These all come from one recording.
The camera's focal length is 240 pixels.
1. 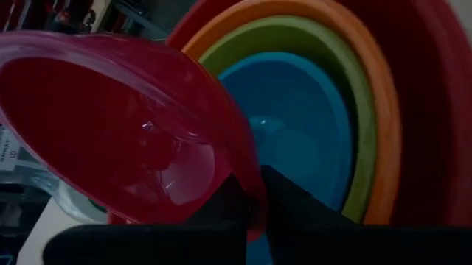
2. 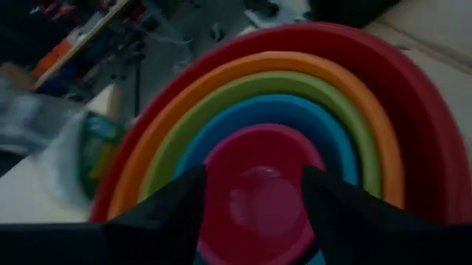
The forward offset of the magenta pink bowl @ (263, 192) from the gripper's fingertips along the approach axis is 0.07 metres.
